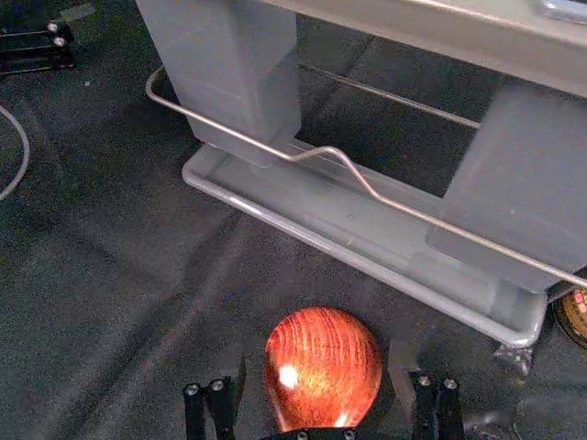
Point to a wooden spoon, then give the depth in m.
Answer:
<324, 394>, 0.17 metres
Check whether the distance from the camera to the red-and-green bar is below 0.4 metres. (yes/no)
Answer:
I don't see any red-and-green bar in this image.
